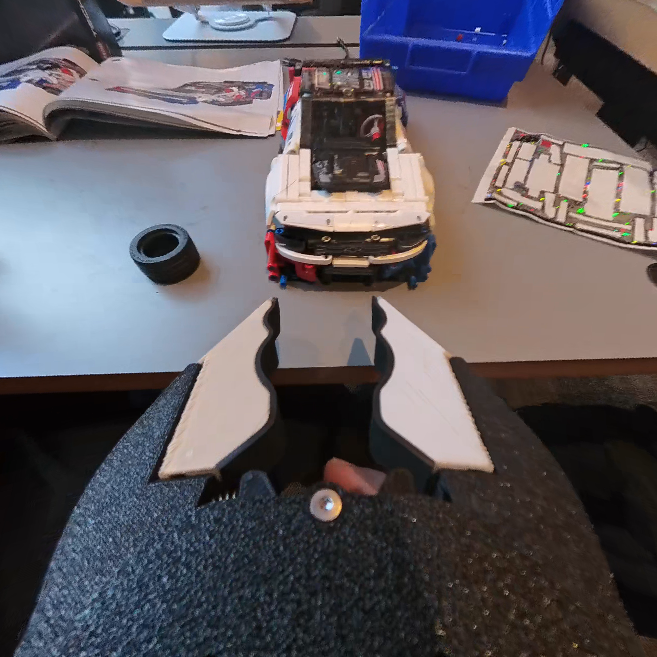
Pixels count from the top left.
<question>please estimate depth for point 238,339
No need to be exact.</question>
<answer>Approx. 10 centimetres.</answer>
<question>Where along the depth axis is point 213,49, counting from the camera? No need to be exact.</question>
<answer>Approx. 46 centimetres.</answer>
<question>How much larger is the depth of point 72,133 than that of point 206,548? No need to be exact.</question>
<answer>Approx. 28 centimetres.</answer>
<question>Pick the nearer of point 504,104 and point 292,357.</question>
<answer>Point 292,357.</answer>
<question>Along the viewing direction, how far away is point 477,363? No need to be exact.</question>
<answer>Approx. 18 centimetres.</answer>
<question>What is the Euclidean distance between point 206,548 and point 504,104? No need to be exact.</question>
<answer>Approx. 52 centimetres.</answer>
